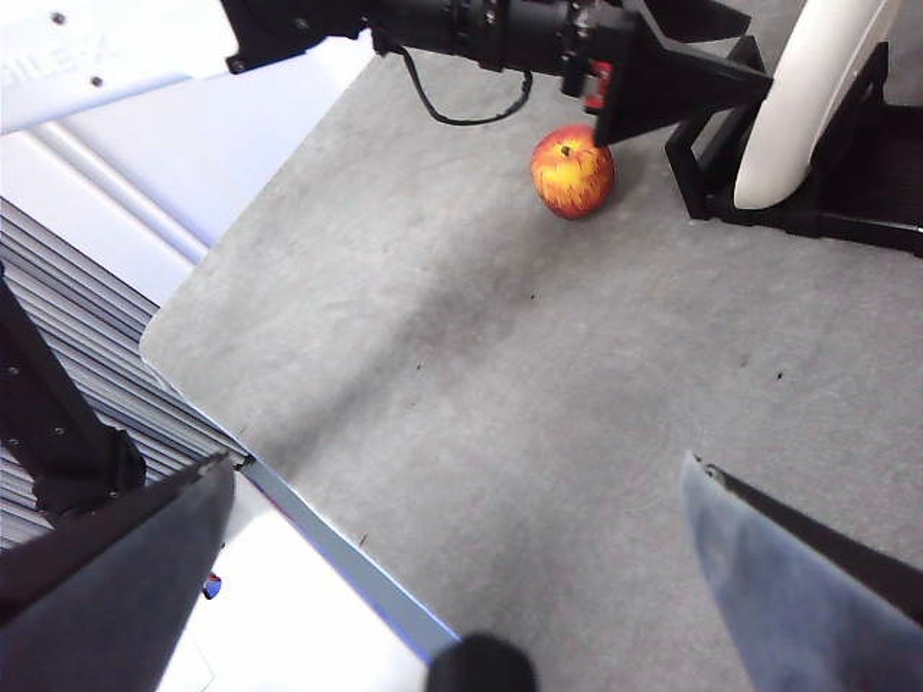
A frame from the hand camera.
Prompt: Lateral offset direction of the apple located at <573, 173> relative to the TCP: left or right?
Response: right

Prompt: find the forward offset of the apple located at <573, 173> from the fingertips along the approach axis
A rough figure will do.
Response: about 44 cm

